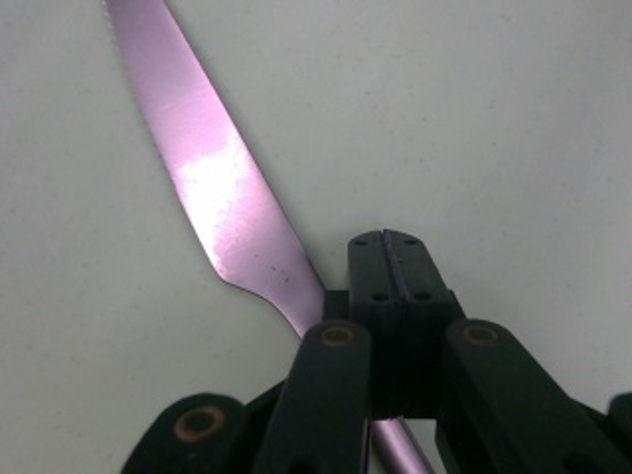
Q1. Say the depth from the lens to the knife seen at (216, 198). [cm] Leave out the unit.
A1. 11.2

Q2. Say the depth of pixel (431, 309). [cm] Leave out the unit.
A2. 7.4

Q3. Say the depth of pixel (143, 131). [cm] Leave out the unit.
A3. 11.2

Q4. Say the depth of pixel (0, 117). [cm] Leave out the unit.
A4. 10.9

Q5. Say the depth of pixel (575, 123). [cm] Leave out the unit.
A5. 12.3

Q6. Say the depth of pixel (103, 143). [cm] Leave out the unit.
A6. 11.1

